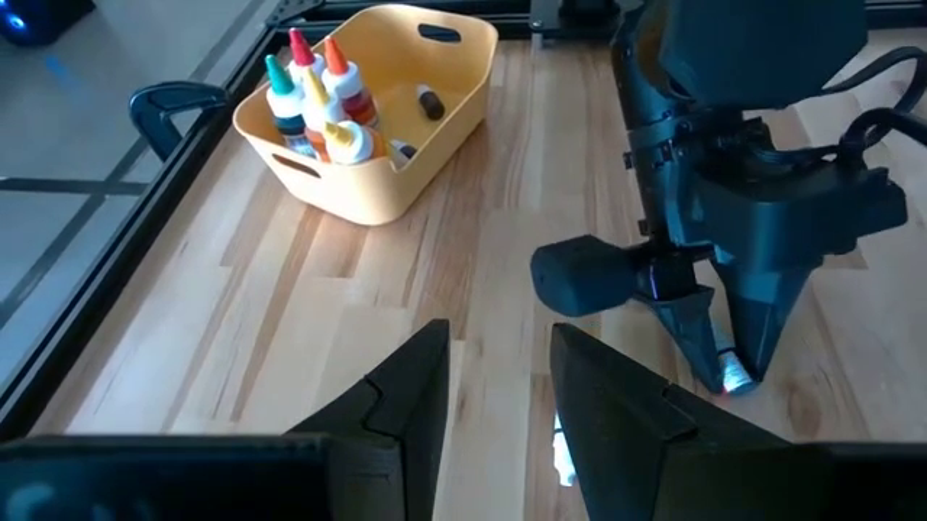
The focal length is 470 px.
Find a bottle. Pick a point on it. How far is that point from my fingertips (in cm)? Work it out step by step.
Where the fingertips would meet: pixel (510, 346), depth ≈ 11.0 cm
Bottle: pixel (342, 80), depth ≈ 33.5 cm
Ahead = object depth - fingertip depth = 33.5 - 11.0 = 22.5 cm
Right of the fingertips ≈ -9.9 cm
Down from the fingertips ≈ -15.1 cm
Distance = √(ahead² + right² + down²) = √(22.5² + (-9.9)² + (-15.1)²) = 28.8 cm
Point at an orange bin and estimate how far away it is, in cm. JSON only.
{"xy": [368, 193], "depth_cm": 34.0}
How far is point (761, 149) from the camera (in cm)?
21.4
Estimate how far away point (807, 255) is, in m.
0.18
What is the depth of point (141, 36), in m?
2.59
